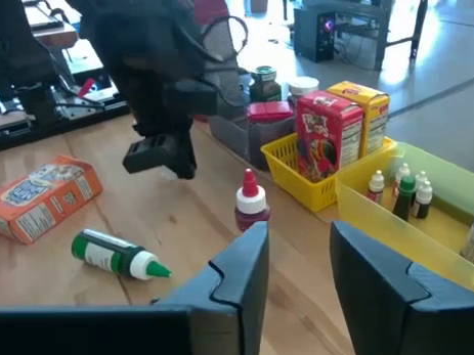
**Question:** Horizontally in the photo, is the path from the small bottle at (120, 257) to the yellow tray at (427, 239) to the right or to the left?
**Answer:** right

**Question:** With the yellow tray at (427, 239) as the reference, is the green cap at (157, 270) to its left or right in the image?
**Answer:** left

**Question:** Should the gripper be moved down or up in the picture so that it moves toward the green cap at (157, 270)?
**Answer:** down

